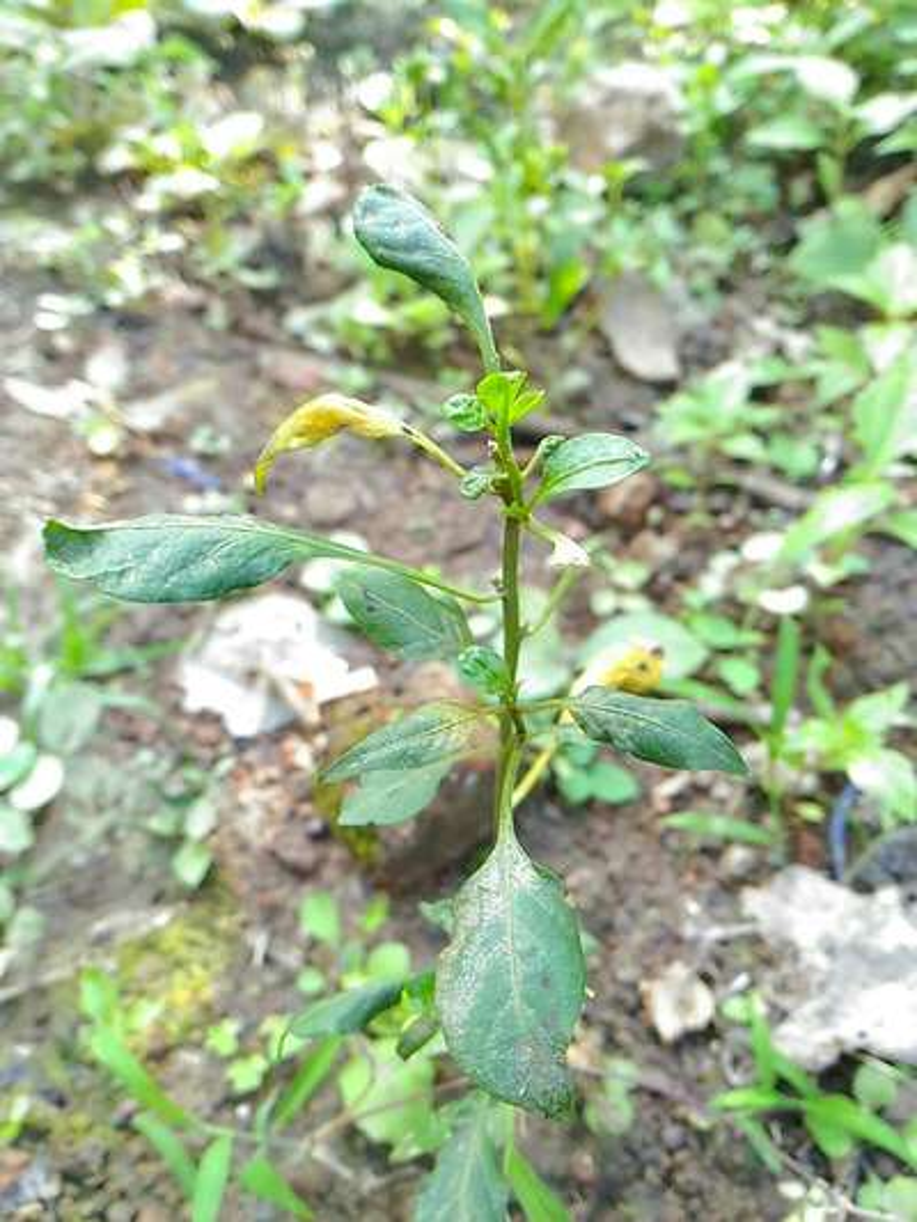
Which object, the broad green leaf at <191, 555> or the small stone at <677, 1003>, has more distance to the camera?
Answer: Ranking the broad green leaf at <191, 555> and the small stone at <677, 1003> by depth, the farther comes out as the small stone.
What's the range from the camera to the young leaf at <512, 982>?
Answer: The camera is separated from the young leaf at <512, 982> by 26 centimetres.
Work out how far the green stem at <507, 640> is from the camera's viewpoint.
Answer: The green stem at <507, 640> has a depth from the camera of 30 centimetres.
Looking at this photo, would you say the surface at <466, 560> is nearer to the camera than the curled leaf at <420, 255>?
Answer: nope
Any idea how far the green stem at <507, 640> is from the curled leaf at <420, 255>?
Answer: distance from the green stem at <507, 640> to the curled leaf at <420, 255> is roughly 9 centimetres
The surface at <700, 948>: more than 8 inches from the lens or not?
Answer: yep
